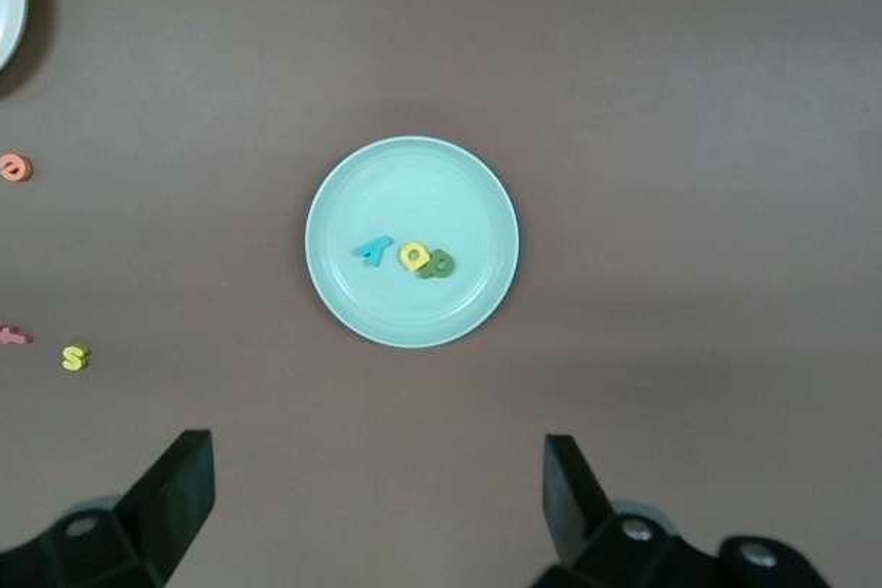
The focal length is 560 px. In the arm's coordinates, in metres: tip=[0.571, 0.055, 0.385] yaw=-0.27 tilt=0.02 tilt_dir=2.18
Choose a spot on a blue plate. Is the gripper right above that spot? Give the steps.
Blue plate: at (411, 188)
Going straight down, the gripper lands at: (412, 263)
Offset right in the picture ≈ 0.000 m
Offset up in the picture ≈ 0.073 m
Picture right, in the arm's axes = (cos(yaw), sin(yaw)) = (cos(-0.27), sin(-0.27)) = (0.964, -0.267)
Picture up, in the arm's axes = (-sin(yaw), cos(yaw)) = (0.267, 0.964)
Move = offset right × picture right + offset up × picture up = 0.000 × (0.964, -0.267) + 0.073 × (0.267, 0.964) = (0.019, 0.070) m
New position = tip + move = (0.571, 0.055) + (0.019, 0.070) = (0.590, 0.125) m
Distance to move = √(0.019² + 0.070²) = 0.073 m
Lined up (within 0.02 m)? 0.073 ≥ 0.02, so no
